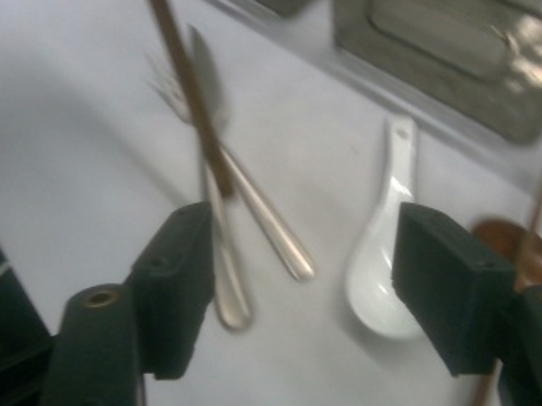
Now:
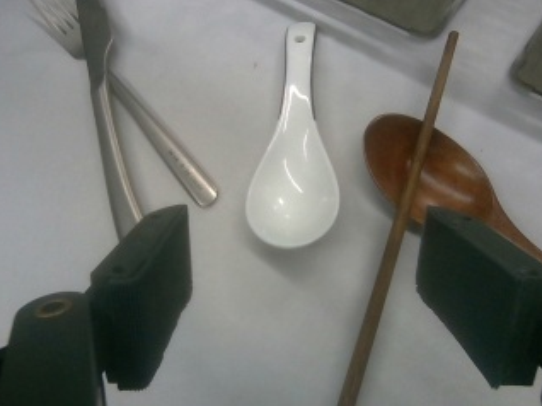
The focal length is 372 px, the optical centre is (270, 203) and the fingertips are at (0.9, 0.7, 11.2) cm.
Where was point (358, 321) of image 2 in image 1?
out of view
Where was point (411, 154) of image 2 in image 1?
[512, 257]
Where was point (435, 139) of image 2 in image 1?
[538, 246]
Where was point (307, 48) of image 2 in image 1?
[409, 143]
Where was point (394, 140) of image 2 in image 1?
[496, 243]
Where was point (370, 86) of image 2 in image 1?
[467, 184]
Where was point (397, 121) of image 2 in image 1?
[501, 226]
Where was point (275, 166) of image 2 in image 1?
[374, 251]
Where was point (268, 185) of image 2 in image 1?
[368, 268]
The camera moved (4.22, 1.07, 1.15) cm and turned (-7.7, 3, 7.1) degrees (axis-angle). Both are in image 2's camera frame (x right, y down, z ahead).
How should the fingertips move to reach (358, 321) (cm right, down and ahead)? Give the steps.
Same point in image 1: out of view, so can't triangulate
Depth by eye ≈ 16.4 cm
Right of the camera = (x − centre x) × depth / focal length = (358 − 270) × 16.4 / 372 = 3.9 cm
Down from the camera = (y − centre y) × depth / focal length = (321 − 203) × 16.4 / 372 = 5.2 cm
From the fingertips = (right, down, depth) − fingertips = (3.9, 5.2, 16.4) − (0.9, 0.7, 11.2) = (3.0, 4.5, 5.2) cm
Between the fingers? no
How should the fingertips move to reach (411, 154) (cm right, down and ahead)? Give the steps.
Same point in image 1: (512, 257)
Lens distortion: small
With the camera's turn undone = (512, 257) rotated by (7.7, -3, -7.1) degrees = (486, 178)
Parallax in x = 486 − 411 = 75 px
Pixels from centre = 486 − 270 = 216 px
Depth = (focal length × move right − pixels from centre × move ahead) / parallax = (372 × 4.22 − 216 × 1.15) / 75 = (1569.84 − 248.4) / 75 = 1321.44 / 75 = 17.6 cm
Right of the camera = (x − centre x) × depth / focal length = (411 − 270) × 17.6 / 372 = 6.7 cm
Down from the camera = (y − centre y) × depth / focal length = (154 − 203) × 17.6 / 372 = -2.3 cm
From the fingertips = (right, down, depth) − fingertips = (6.7, -2.3, 17.6) − (0.9, 0.7, 11.2) = (5.8, -3.0, 6.4) cm
Between the fingers? no
